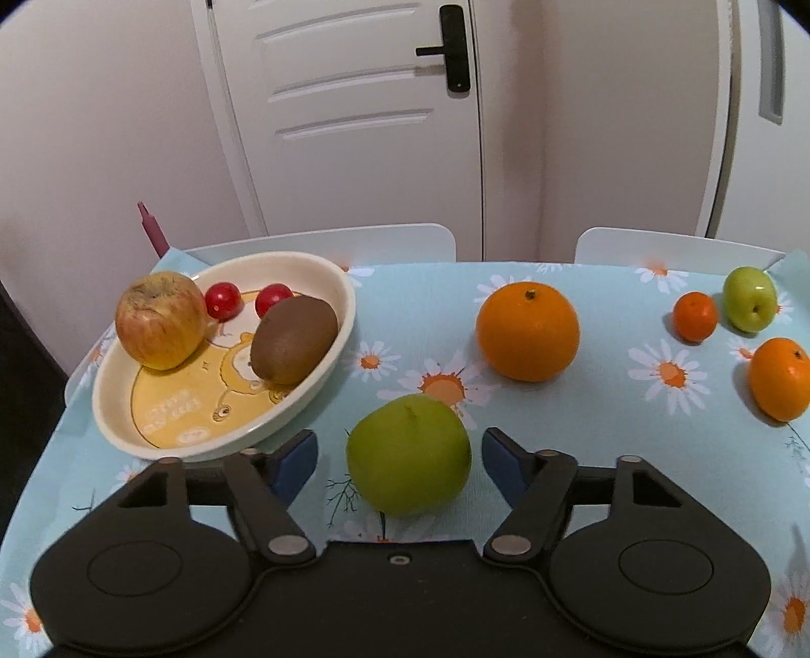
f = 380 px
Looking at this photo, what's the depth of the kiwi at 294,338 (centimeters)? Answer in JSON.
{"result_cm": 20.7}

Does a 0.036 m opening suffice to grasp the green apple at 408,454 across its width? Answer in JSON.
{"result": false}

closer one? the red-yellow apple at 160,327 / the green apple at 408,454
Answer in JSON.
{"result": "green apple"}

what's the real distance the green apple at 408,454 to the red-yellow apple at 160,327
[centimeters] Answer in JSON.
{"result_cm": 18.6}

